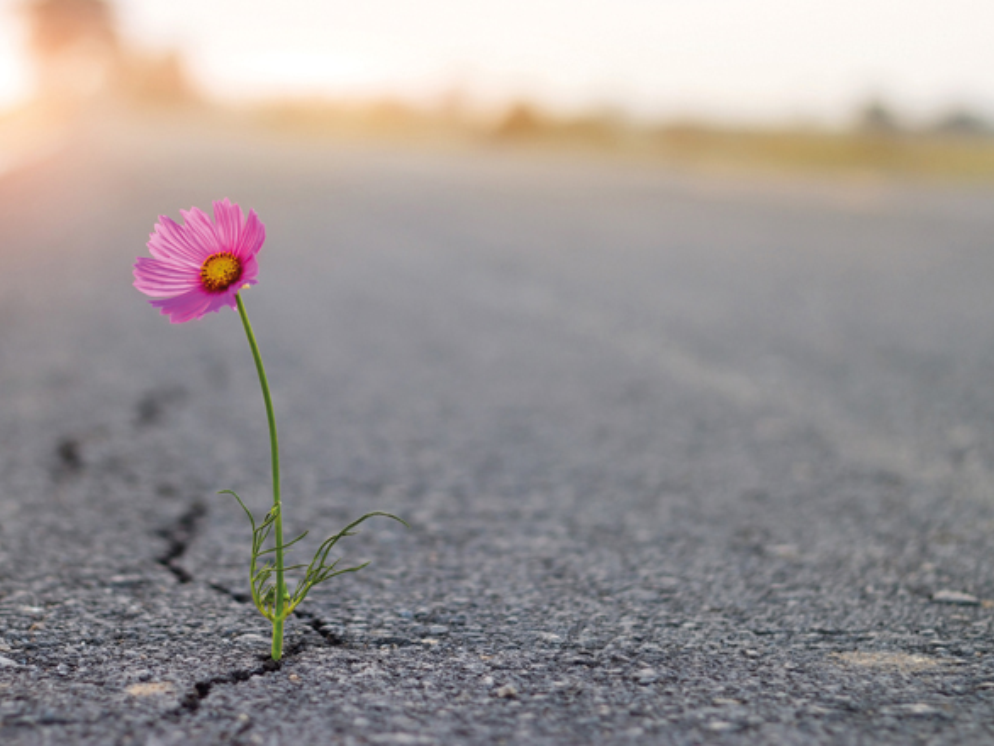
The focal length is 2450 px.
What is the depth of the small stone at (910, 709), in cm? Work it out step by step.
Edge pixels: (888, 709), (937, 709)
True size ~ 1.9 cm
Apparent size = 937 - 888 = 49 px
Distance from the camera = focal length * true size / apparent size = 2450 * 1.9 / 49 = 95.0 cm
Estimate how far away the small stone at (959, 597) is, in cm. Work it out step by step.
Edge pixels: (931, 597), (980, 600)
True size ~ 2.2 cm
Apparent size = sqrt((980 - 931)**2 + (600 - 597)**2) = 49 px
Distance from the camera = focal length * true size / apparent size = 2450 * 2.2 / 49 = 110.0 cm
